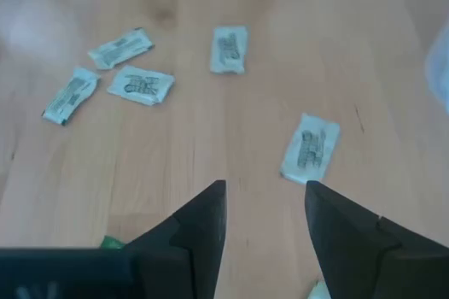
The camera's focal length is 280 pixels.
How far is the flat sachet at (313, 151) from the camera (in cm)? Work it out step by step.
Real size: about 3.4 cm
Opposite edges: (290, 143), (330, 157)
Size in pixels = sqrt((330 - 290)^2 + (157 - 143)^2) = 42 px
Depth = focal length * real size / size in pixels = 280 * 3.4 / 42 = 22.7 cm
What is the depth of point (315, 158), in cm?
22.2
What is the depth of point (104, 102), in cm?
25.8
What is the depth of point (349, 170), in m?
0.216
